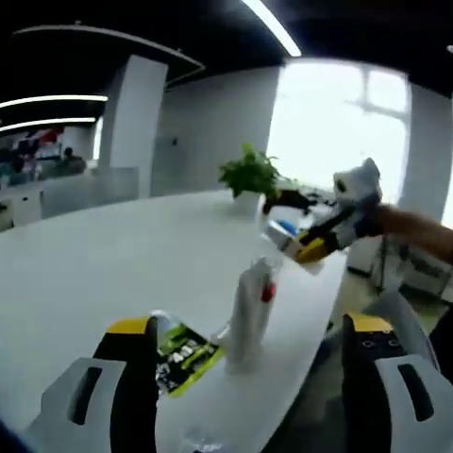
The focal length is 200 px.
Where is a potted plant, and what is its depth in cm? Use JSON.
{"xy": [252, 175], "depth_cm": 101.3}
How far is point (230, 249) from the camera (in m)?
0.661
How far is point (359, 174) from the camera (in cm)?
25.8
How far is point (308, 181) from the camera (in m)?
2.208
